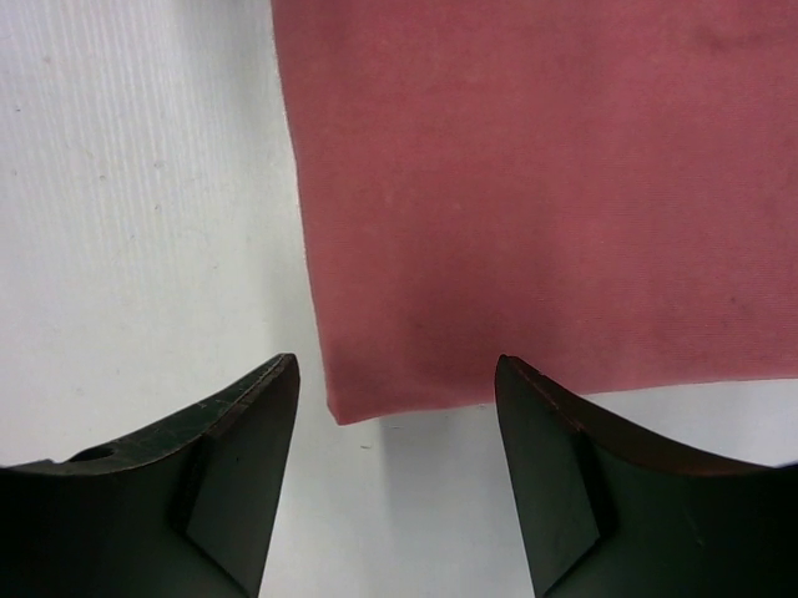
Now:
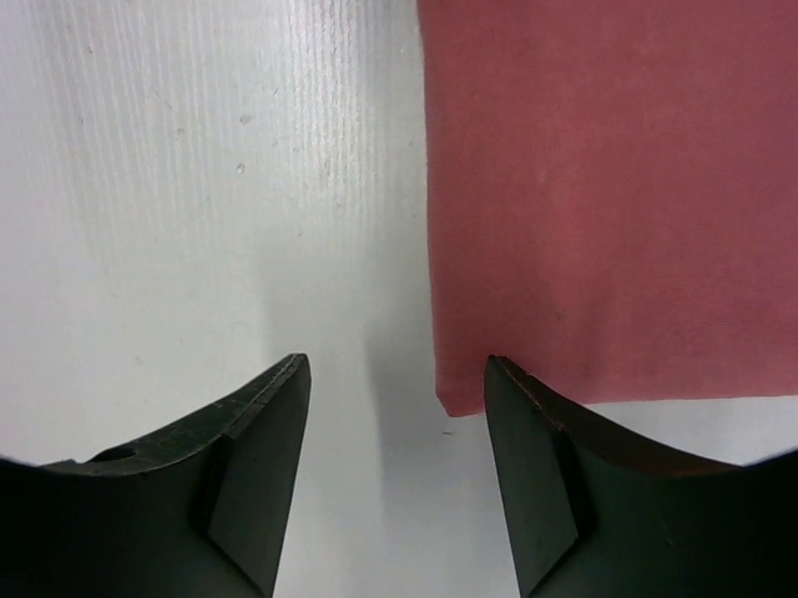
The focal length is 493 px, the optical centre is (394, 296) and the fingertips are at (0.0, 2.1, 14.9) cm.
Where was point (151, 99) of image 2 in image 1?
[74, 149]
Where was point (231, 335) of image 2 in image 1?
[162, 364]
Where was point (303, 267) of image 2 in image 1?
[221, 297]
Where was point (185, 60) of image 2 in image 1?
[102, 113]
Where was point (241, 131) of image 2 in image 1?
[156, 175]
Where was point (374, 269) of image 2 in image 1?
[284, 296]
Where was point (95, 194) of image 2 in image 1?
[31, 238]
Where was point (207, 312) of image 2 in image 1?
[139, 342]
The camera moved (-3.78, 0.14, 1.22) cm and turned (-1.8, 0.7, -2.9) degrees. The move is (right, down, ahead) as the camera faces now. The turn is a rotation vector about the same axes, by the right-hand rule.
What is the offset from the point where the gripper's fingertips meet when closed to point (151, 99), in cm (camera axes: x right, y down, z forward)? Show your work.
Match in image 1: (74, 149)
Lens distortion: small
Corrected for the turn = (74, 149) rotated by (1.8, -0.7, 2.9) degrees = (70, 114)
Disparity in x = 70 − 151 = -81 px
Pixels from centre = 70 − 394 = -324 px
Depth = (focal length × move right − pixels from centre × move ahead) ÷ disparity = (493 × (-3.78) − (-324) × 1.22) ÷ (-81) = (-1863.54 − (-395.28)) ÷ (-81) = -1468.26 ÷ (-81) = 18.1 cm
Right of the camera ≈ -9.1 cm
Down from the camera ≈ -7.3 cm
Offset = (right, down, depth) − fingertips = (-9.1, -7.3, 18.1) − (0.0, 2.1, 14.9) = (-9.1, -9.4, 3.2) cm
Between the fingers? no
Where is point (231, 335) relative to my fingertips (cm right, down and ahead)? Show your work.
Match in image 1: (162, 364)
Lens distortion: small
Corrected for the turn = (162, 364) rotated by (1.8, -0.7, 2.9) degrees = (153, 337)
Disparity in x = 153 − 231 = -78 px
Pixels from centre = 153 − 394 = -241 px
Depth = (focal length × move right − pixels from centre × move ahead) ÷ disparity = (493 × (-3.78) − (-241) × 1.22) ÷ (-78) = (-1863.54 − (-294.02)) ÷ (-78) = -1569.52 ÷ (-78) = 20.1 cm
Right of the camera = (x − centre x) × depth ÷ focal length = (231 − 394) × 20.1 ÷ 493 = -6.6 cm
Down from the camera = (y − centre y) × depth ÷ focal length = (335 − 296) × 20.1 ÷ 493 = 1.6 cm
Offset = (right, down, depth) − fingertips = (-6.6, 1.6, 20.1) − (0.0, 2.1, 14.9) = (-6.6, -0.5, 5.2) cm
Between the fingers? no
